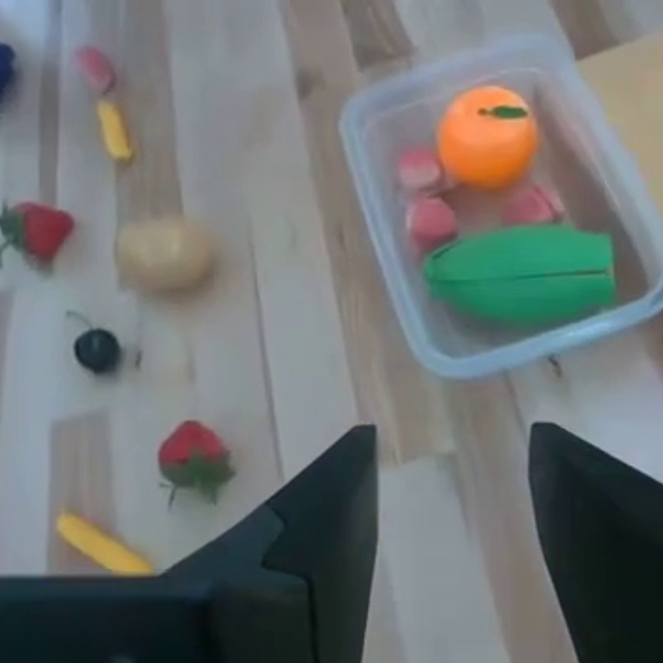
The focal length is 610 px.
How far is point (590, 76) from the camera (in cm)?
34.7
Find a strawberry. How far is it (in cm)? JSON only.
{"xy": [32, 224], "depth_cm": 37.6}
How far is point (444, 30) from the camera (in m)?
0.404
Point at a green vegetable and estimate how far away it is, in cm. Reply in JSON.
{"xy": [521, 275], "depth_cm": 27.7}
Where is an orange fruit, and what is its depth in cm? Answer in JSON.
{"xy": [489, 124], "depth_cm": 30.8}
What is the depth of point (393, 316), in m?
0.332
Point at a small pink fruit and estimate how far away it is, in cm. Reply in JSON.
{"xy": [429, 215], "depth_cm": 32.3}
